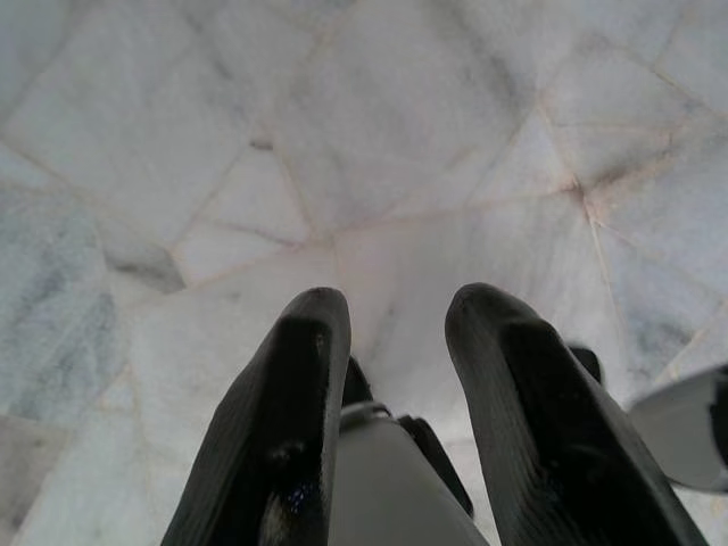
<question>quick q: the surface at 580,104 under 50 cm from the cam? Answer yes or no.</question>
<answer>No</answer>
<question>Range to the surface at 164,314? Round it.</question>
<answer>Approx. 66 cm</answer>
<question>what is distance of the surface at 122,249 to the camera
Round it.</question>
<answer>Approx. 67 cm</answer>
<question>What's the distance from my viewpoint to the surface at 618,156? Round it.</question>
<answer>Approx. 68 cm</answer>
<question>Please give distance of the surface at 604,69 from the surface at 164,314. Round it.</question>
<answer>Approx. 75 cm</answer>
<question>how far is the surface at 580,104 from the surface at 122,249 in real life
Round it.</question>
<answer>Approx. 71 cm</answer>
